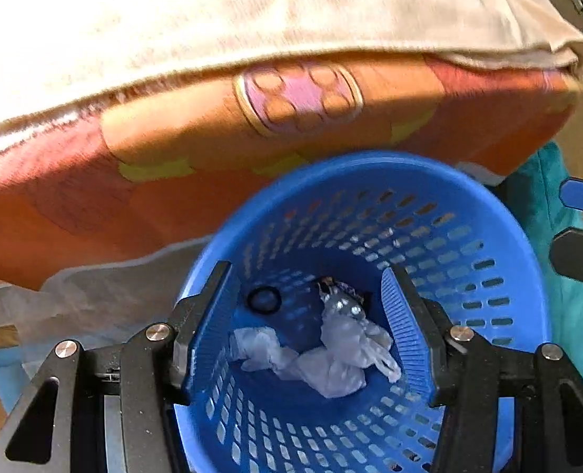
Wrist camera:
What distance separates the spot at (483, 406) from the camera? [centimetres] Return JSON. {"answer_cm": 5.4}
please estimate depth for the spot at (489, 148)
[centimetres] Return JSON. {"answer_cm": 30.2}
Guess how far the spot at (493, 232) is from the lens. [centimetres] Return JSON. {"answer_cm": 20.2}
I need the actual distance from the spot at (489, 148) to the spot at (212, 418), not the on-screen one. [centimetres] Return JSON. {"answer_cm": 36.0}
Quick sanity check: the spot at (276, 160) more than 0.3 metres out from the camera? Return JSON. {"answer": false}
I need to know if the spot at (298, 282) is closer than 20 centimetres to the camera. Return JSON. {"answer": false}
